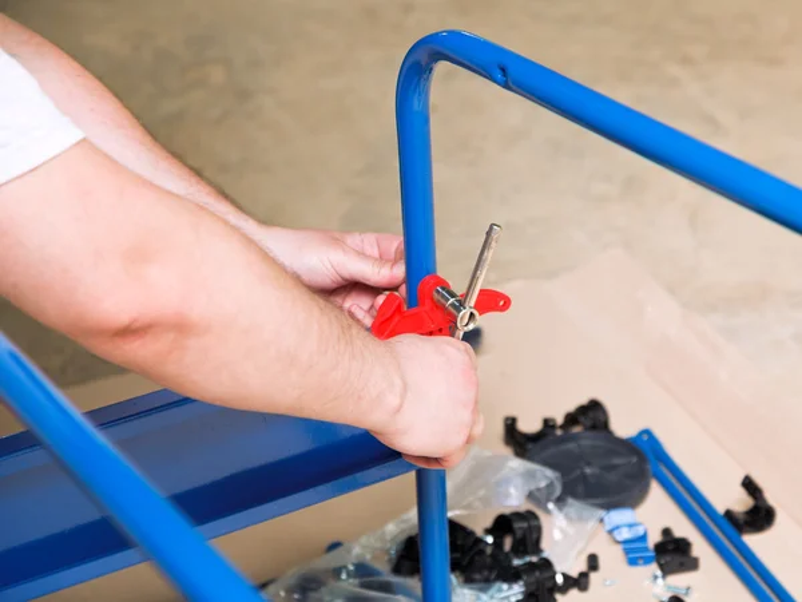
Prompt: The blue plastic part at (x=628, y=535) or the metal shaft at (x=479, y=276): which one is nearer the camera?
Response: metal shaft

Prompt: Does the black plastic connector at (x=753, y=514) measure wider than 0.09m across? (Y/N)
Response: N

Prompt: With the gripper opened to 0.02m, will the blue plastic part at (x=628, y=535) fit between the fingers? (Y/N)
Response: N

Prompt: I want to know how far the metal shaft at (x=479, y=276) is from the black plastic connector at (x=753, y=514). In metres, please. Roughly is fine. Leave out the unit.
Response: 0.6

